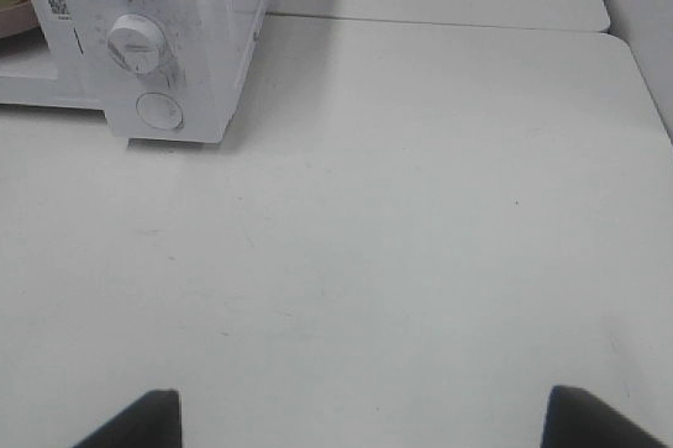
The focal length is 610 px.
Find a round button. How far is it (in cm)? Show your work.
Pixel: (158, 110)
Edge pixels: (137, 111), (180, 111)
Apparent size = 180 − 137 = 43 px
Real size ≈ 3.5 cm
Distance = focal length × real size / apparent size = 610 × 3.5 / 43 = 49.7 cm
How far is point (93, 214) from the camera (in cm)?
48.6
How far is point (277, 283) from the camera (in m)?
0.449
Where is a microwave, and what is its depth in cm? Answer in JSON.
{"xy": [161, 64], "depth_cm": 46.1}
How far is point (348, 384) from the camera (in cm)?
39.8
